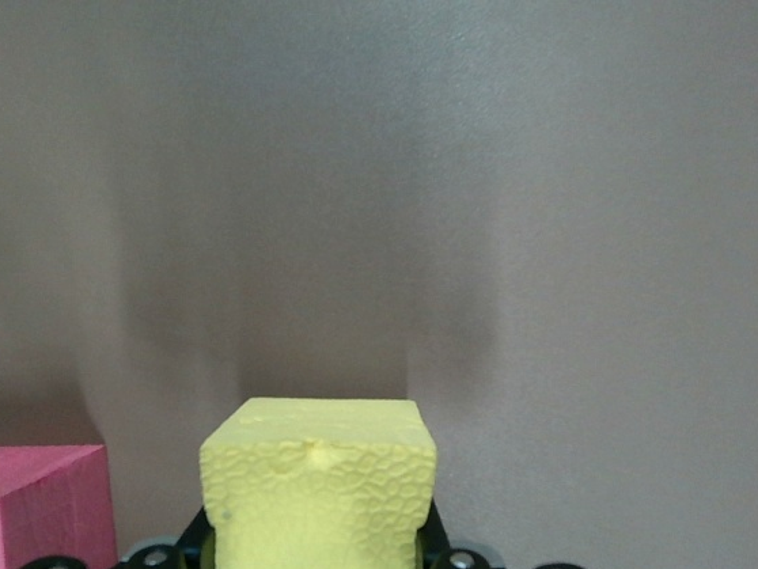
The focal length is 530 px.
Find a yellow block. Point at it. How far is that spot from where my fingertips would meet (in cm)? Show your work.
Where the fingertips would meet: pixel (323, 530), depth ≈ 16.4 cm
Yellow block: pixel (317, 482), depth ≈ 12.9 cm
Forward = object depth − fingertip depth = 12.9 − 16.4 = -3.5 cm
Right of the fingertips ≈ 0.1 cm
Down from the fingertips ≈ -2.5 cm
Straight-line distance = √(forward² + right² + down²) = √((-3.5)² + 0.1² + (-2.5)²) = 4.3 cm
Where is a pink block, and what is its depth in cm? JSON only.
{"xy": [0, 508], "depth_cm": 16.2}
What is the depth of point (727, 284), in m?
0.193
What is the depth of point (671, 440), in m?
0.198
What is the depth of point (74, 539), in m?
0.195
